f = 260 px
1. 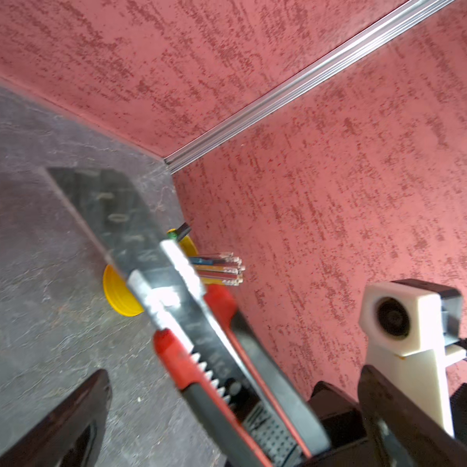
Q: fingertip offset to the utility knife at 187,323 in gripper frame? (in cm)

1.4 cm to the left, 2.5 cm up, 0.3 cm forward

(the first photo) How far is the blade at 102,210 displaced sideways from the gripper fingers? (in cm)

3.5 cm to the left

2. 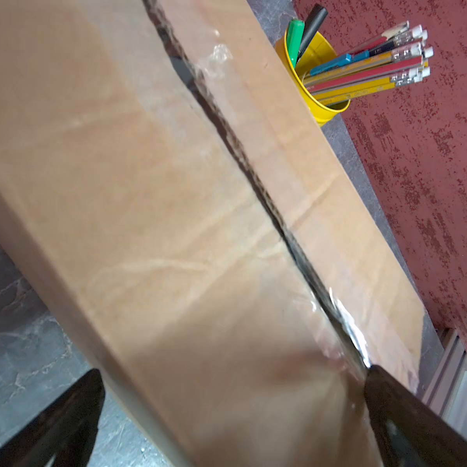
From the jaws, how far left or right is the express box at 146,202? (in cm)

2.4 cm to the left

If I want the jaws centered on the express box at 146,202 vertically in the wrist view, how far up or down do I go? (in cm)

6.1 cm up

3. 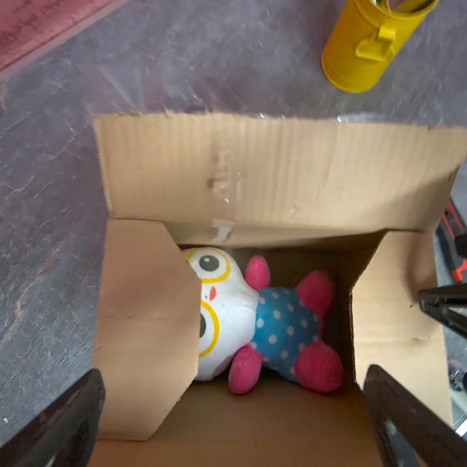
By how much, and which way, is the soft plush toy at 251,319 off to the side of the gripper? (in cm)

1.9 cm to the right

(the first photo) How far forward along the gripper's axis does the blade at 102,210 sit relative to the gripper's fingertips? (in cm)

0.6 cm

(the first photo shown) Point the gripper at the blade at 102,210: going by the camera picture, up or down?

up

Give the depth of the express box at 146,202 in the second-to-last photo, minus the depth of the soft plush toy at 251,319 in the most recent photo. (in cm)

-17.3 cm

